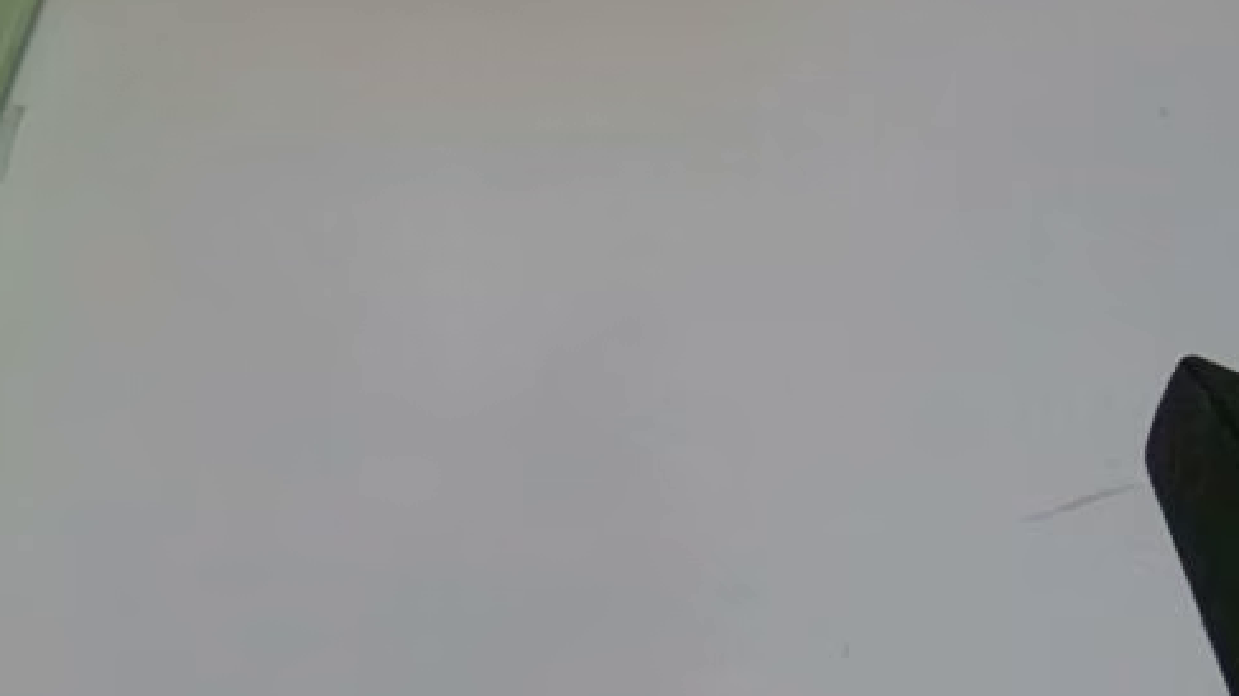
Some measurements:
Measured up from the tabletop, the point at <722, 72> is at 0.0 centimetres.
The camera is 18.6 centimetres above the tabletop.
